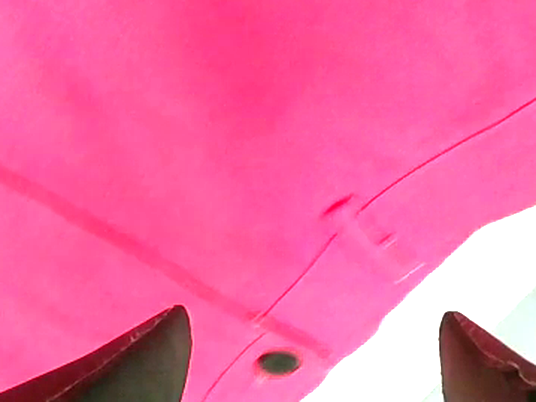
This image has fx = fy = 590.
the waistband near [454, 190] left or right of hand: Right
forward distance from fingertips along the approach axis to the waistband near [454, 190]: 4.1 inches
